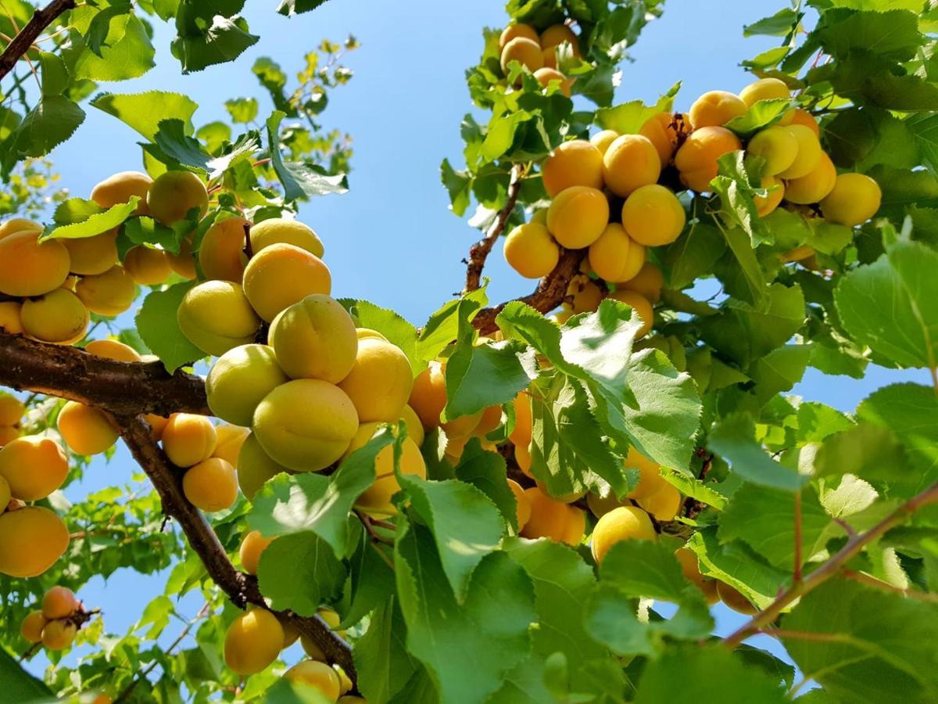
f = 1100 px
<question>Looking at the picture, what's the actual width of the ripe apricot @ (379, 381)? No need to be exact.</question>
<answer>4 cm</answer>
